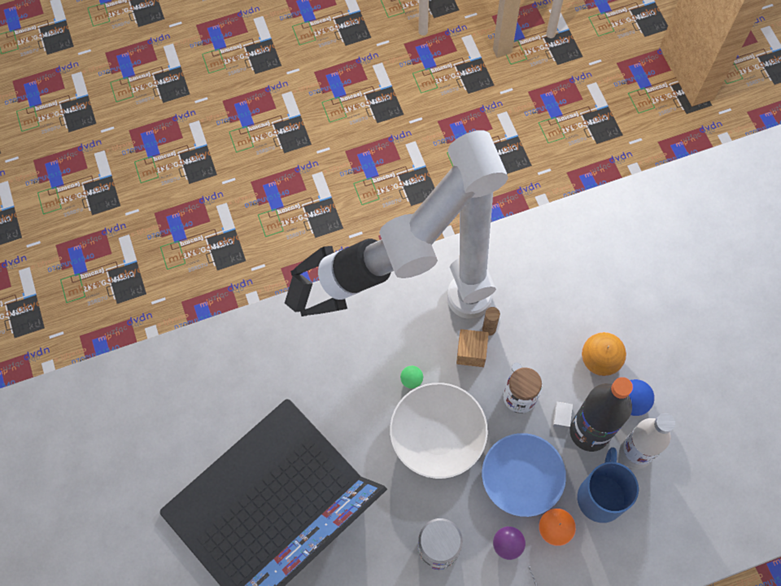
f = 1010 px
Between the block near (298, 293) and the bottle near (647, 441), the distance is 2.1 ft.
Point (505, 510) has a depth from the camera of 5.8 ft.
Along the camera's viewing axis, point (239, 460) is 6.0 ft out.
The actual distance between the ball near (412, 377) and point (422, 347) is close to 0.3 ft.
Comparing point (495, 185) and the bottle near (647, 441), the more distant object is the bottle near (647, 441).
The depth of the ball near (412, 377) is 6.1 ft.
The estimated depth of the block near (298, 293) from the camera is 5.3 ft.
